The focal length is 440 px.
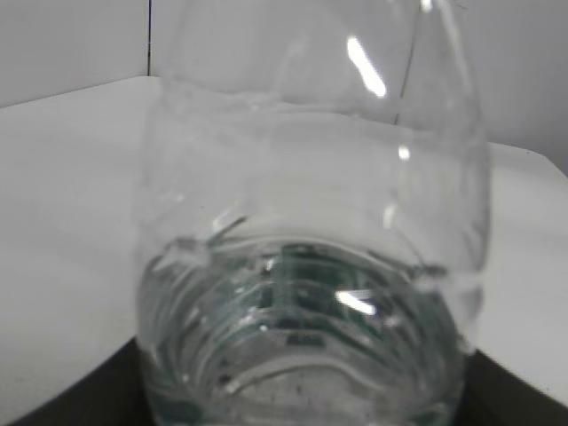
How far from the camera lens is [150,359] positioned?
8.7cm

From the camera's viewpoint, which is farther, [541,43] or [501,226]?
[541,43]

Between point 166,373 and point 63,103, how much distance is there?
496 millimetres

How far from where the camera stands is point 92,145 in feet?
1.311

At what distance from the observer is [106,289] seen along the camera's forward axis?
0.727ft

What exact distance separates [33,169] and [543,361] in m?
0.356

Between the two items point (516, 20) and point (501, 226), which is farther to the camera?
point (516, 20)

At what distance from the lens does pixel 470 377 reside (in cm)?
7.9

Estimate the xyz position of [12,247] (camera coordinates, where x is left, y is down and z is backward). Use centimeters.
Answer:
(15.0, 2.7, -24.3)

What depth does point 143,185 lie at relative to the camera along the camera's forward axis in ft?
1.133

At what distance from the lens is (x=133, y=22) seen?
0.667 metres

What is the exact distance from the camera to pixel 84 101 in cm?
52.3

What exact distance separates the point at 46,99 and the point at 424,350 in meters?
0.533

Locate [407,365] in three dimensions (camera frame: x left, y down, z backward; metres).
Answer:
(-0.029, 0.039, -0.103)

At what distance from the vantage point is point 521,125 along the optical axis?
1.891 feet

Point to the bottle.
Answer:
(311, 267)

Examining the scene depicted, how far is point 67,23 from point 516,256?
0.541 m

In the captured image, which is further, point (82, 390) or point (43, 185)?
point (43, 185)
